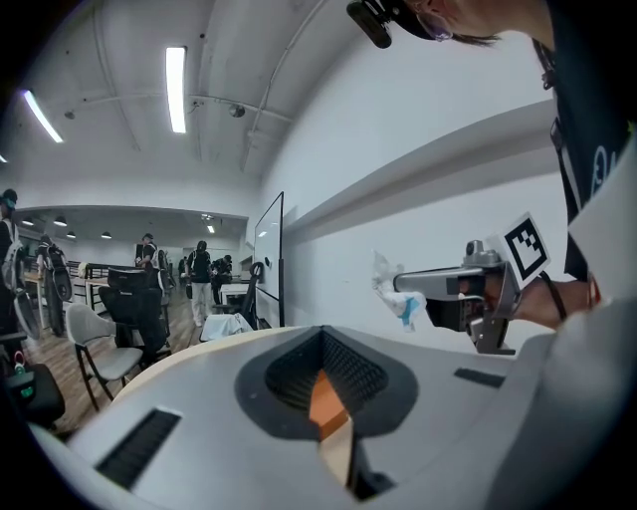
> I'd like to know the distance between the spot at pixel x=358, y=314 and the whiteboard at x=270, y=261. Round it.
0.9 metres
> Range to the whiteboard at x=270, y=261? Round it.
1.4 metres
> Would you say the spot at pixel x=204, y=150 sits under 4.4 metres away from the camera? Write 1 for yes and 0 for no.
1
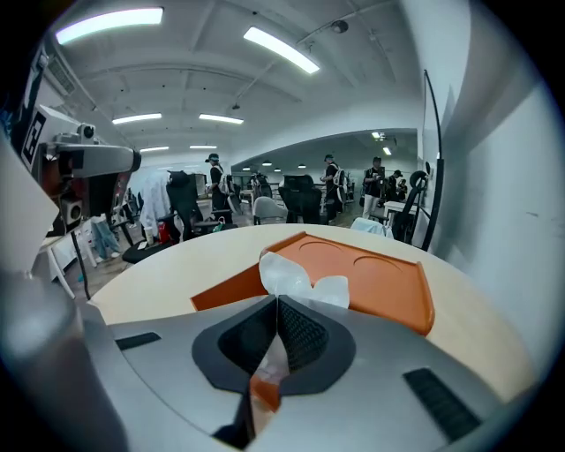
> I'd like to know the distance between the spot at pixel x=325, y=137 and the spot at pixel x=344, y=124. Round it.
0.6 metres
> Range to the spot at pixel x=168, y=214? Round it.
1.2 metres
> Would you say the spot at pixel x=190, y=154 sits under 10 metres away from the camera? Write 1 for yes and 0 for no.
1
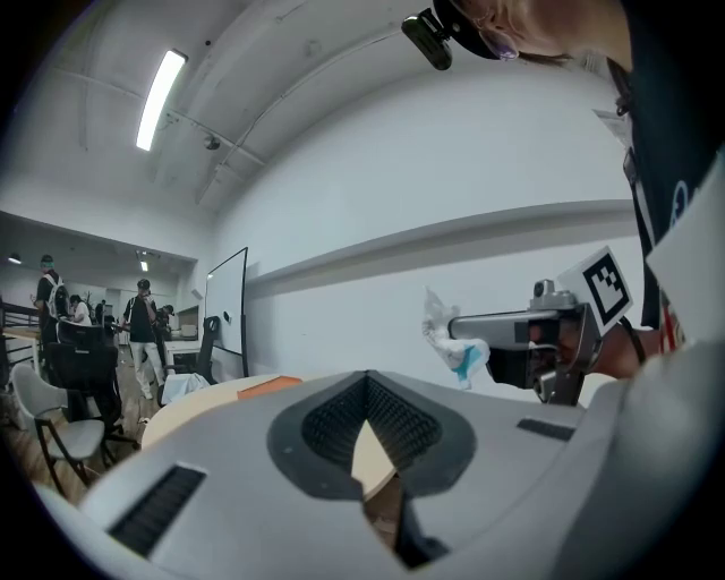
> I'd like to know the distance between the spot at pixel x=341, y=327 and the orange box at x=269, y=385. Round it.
0.6 metres
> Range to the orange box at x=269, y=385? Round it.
0.6 metres
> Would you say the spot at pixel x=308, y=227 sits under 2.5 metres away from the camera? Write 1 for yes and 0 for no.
1
